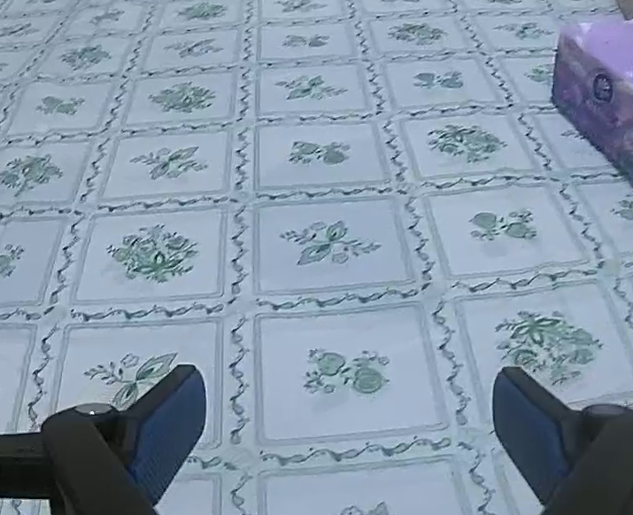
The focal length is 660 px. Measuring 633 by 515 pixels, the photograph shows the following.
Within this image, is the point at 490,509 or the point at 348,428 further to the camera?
the point at 348,428

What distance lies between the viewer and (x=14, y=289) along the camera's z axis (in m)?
0.348

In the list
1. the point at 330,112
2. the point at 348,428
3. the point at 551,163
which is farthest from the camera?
the point at 330,112

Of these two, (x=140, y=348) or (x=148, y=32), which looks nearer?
(x=140, y=348)

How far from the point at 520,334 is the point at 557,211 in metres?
0.101

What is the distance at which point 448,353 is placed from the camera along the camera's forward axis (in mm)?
311

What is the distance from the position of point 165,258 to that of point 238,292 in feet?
0.167

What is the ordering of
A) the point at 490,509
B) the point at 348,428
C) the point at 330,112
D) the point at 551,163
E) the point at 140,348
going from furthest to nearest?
1. the point at 330,112
2. the point at 551,163
3. the point at 140,348
4. the point at 348,428
5. the point at 490,509

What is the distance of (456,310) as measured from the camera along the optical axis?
1.078 feet

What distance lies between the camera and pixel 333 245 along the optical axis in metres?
0.367

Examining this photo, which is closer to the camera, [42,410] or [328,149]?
[42,410]

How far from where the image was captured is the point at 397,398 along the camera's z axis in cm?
29.5

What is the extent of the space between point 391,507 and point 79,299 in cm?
19.7

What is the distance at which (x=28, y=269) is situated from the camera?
359mm

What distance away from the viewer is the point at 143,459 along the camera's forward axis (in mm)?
105

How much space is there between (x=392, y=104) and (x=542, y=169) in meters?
0.125

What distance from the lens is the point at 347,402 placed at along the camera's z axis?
0.966ft

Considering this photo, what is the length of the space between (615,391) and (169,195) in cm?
28.0

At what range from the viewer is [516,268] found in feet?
1.141

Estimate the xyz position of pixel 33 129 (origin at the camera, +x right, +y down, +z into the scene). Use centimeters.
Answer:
(-21.7, -9.5, 46.6)

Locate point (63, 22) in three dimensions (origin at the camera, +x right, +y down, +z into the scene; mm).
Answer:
(-264, -238, 615)

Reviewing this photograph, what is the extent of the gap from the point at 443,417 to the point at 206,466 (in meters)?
0.106

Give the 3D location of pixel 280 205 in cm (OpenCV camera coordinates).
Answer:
(-2.2, -3.1, 39.2)
